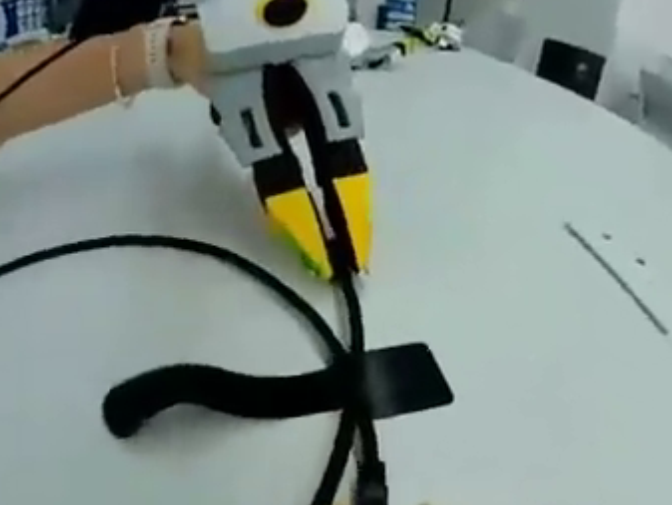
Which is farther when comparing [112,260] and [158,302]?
[112,260]

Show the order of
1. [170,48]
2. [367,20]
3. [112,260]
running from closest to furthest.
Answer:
[112,260], [170,48], [367,20]

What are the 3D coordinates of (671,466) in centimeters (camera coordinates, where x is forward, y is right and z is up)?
(12.4, 14.9, -9.0)

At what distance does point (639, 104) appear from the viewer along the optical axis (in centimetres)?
190.6

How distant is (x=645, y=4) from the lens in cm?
178.4

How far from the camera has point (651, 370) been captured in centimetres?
17.2

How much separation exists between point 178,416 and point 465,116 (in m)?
0.49

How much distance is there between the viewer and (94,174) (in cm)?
32.2

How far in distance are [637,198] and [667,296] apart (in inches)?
7.68

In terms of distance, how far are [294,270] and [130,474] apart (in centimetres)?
13.0

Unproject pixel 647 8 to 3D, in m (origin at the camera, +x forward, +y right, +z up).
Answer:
(1.799, 1.895, 1.679)

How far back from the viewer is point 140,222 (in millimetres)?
256

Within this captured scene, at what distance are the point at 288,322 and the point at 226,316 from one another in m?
0.03

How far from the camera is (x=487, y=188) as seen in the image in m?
0.33

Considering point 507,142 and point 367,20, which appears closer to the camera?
point 507,142

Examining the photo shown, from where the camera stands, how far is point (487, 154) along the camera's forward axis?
39.5cm

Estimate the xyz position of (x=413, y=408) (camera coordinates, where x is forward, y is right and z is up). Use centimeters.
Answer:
(15.3, 3.0, -6.0)

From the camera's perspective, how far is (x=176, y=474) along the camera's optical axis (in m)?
0.12

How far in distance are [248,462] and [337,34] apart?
0.21 metres

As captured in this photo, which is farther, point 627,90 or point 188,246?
point 627,90

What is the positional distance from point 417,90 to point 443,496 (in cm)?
59.8

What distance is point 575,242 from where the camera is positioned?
27.2 centimetres

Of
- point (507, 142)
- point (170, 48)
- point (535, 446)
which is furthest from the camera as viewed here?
point (507, 142)
